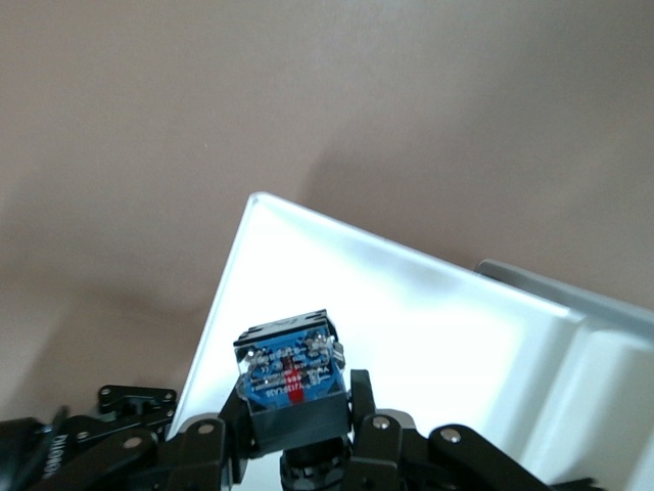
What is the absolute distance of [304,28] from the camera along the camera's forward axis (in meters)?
0.333

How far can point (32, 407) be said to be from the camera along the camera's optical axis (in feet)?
1.209

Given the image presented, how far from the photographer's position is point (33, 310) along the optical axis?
355 millimetres

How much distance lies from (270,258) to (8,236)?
0.247 meters

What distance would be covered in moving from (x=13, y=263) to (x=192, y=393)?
0.748 ft

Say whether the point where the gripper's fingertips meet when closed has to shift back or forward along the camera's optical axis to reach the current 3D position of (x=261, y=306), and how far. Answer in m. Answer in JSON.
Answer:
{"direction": "forward", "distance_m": 0.130}

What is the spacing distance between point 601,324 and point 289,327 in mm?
275

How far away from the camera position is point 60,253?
1.144 ft

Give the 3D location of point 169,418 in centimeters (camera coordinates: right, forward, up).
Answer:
(-12.9, 31.6, -13.8)

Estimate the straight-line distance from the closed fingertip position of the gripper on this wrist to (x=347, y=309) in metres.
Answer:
0.134

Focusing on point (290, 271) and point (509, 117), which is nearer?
point (290, 271)

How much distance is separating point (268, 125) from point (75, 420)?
0.278 m

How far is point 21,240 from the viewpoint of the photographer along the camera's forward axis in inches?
13.65

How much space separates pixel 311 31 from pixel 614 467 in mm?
417

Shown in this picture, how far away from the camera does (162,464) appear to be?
0.347 ft

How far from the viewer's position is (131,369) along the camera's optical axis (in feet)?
1.197

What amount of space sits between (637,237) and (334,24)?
1.101ft

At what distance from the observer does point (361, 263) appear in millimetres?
293

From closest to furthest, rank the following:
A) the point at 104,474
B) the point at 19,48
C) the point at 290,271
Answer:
the point at 104,474 → the point at 290,271 → the point at 19,48

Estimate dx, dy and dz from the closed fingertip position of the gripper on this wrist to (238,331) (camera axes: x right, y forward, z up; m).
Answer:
(-0.056, 0.126, -0.002)

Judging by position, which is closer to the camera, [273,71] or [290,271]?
[290,271]

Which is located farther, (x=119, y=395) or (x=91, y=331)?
(x=91, y=331)

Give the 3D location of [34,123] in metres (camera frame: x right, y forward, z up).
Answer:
(-0.252, 0.334, 0.106)

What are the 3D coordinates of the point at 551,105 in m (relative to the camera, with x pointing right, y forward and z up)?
(0.196, 0.347, 0.125)

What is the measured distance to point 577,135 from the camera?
0.351 meters

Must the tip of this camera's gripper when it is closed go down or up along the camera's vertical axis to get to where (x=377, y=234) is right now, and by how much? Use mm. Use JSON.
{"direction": "up", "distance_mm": 71}

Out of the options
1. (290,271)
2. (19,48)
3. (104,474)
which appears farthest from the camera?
(19,48)
